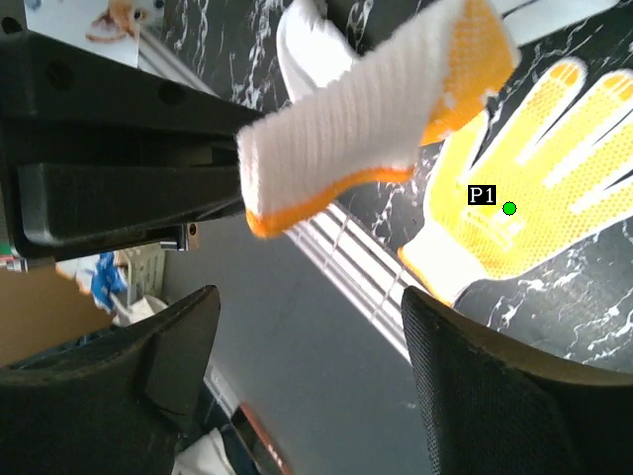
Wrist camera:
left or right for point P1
right

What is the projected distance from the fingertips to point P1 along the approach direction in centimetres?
15.7 centimeters

